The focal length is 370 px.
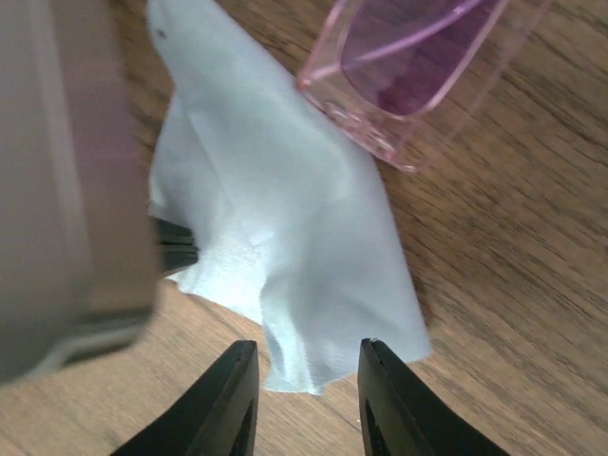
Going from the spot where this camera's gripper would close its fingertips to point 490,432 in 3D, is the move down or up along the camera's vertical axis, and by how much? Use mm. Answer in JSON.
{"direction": "down", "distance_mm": 37}

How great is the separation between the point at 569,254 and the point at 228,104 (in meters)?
0.118

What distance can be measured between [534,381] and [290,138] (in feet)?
0.373

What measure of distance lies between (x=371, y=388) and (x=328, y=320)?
0.034 metres

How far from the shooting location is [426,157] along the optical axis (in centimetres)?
9.3

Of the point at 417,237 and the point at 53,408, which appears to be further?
the point at 53,408

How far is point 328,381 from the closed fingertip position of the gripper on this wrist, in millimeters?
34

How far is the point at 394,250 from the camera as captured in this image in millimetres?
116

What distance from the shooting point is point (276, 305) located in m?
0.125

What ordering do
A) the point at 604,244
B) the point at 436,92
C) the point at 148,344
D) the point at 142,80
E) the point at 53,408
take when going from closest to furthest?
the point at 436,92 < the point at 604,244 < the point at 142,80 < the point at 148,344 < the point at 53,408

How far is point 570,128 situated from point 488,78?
2.7cm

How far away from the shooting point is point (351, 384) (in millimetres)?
138

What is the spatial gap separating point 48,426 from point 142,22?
19.3 cm

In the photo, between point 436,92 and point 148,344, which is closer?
point 436,92

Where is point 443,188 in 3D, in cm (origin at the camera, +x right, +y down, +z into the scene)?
(4.5, -1.3, 11.7)

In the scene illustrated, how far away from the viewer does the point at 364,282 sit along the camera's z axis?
116mm

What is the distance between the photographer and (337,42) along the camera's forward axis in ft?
0.327

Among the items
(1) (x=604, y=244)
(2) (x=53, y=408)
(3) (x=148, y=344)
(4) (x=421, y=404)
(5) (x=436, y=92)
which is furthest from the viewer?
(2) (x=53, y=408)

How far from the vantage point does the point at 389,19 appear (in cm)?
11.2

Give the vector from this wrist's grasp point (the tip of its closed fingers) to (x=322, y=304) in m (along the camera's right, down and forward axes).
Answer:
(0.005, -0.010, 0.024)

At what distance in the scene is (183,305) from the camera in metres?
0.150

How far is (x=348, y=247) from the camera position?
117 millimetres

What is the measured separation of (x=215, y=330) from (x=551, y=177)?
0.129 meters

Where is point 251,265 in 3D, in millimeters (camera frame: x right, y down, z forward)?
(-19, 14, 138)

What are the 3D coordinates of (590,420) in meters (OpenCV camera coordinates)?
(0.094, 0.062, 0.119)

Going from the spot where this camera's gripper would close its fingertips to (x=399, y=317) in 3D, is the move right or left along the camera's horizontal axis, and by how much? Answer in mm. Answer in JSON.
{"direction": "right", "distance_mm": 29}

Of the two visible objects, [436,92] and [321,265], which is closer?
[436,92]
